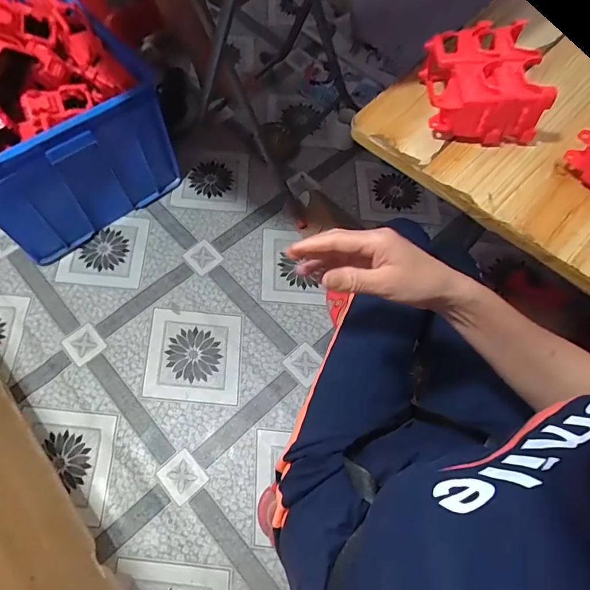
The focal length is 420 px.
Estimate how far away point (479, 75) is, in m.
0.55
